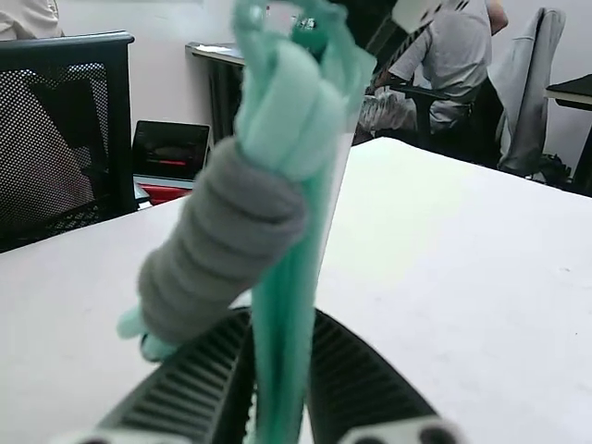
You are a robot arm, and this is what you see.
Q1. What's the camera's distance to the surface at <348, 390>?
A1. 9.5 cm

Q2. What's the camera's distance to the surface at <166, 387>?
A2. 9.0 cm

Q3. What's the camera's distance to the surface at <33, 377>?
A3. 27.9 cm

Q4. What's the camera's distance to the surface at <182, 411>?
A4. 8.5 cm

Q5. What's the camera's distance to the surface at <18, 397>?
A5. 26.6 cm

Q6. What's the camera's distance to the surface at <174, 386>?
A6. 9.1 cm

